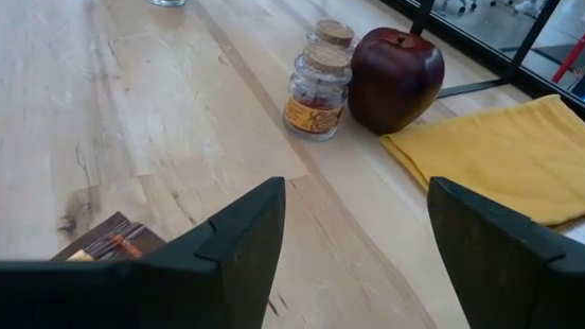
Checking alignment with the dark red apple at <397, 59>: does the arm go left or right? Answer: From what I can see, right.
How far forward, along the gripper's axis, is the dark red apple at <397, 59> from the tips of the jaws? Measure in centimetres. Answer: 13.4 centimetres or so.
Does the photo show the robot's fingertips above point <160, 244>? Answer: Yes.
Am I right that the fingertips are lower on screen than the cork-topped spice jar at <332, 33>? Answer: Yes.
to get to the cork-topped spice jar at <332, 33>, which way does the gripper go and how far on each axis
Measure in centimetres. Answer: 0.8 centimetres to the left, 3.7 centimetres up and 16.7 centimetres forward to reach the cork-topped spice jar at <332, 33>.
